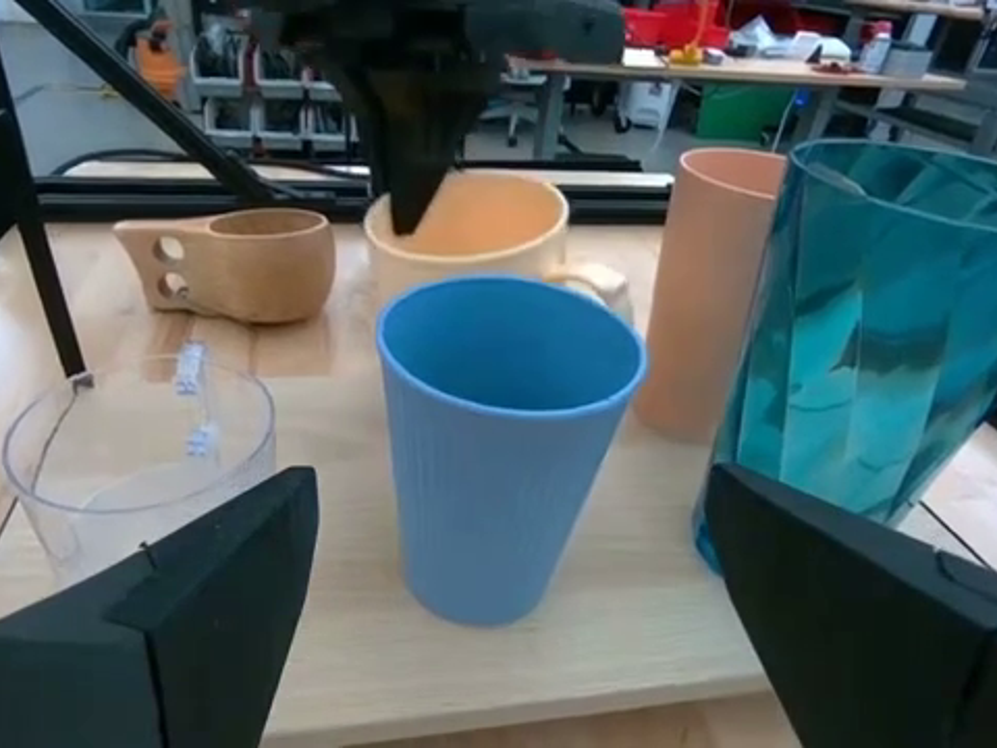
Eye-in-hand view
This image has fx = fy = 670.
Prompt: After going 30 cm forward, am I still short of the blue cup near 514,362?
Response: no

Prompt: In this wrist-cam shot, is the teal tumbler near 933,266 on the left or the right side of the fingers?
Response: right

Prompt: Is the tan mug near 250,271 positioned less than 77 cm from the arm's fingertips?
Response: yes

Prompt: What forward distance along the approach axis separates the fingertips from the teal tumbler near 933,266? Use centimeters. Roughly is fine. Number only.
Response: 8

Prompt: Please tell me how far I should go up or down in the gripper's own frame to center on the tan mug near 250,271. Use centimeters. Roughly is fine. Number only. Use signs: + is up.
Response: -4

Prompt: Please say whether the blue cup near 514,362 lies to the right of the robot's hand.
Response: yes

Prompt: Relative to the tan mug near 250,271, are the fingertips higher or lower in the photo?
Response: lower

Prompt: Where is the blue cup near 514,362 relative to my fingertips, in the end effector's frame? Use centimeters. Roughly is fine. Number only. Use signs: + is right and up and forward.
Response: 1, -3, 14

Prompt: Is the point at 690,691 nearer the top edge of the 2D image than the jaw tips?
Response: no

